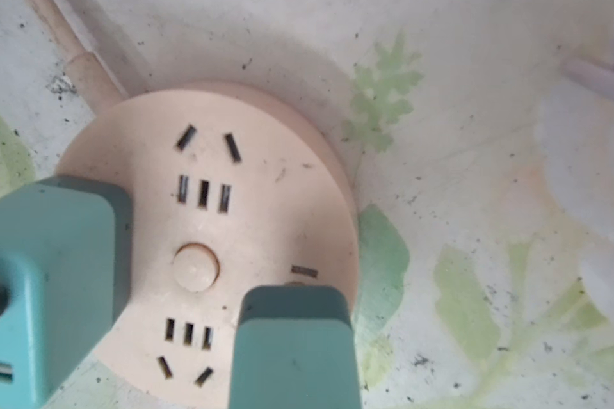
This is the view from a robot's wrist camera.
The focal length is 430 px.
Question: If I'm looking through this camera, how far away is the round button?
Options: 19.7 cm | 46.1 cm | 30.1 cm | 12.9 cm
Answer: 12.9 cm

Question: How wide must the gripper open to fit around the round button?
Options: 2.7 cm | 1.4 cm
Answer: 1.4 cm

